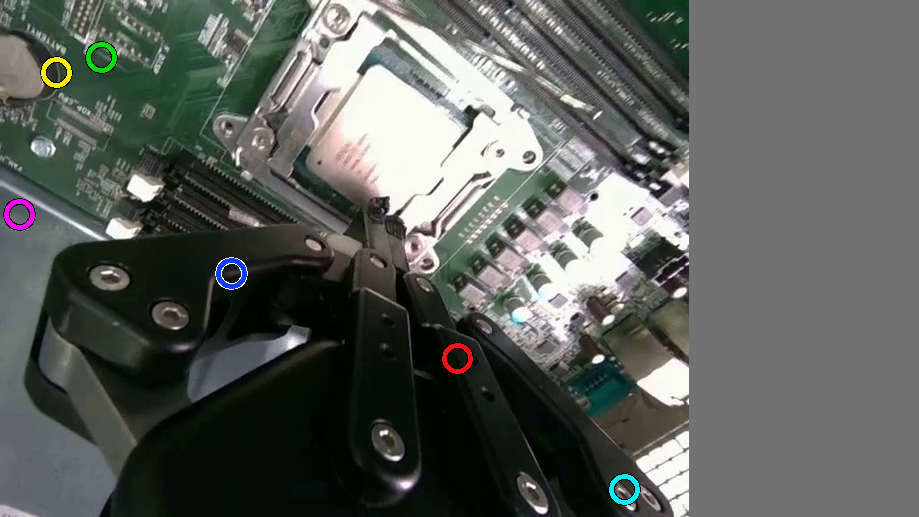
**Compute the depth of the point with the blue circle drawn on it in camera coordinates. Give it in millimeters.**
88 mm

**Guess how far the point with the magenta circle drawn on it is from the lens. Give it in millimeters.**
163 mm

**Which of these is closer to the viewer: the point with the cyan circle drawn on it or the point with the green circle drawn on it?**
The point with the cyan circle drawn on it

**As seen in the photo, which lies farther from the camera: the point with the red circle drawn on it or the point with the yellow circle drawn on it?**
The point with the yellow circle drawn on it

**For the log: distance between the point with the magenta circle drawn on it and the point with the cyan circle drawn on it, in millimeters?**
206 mm

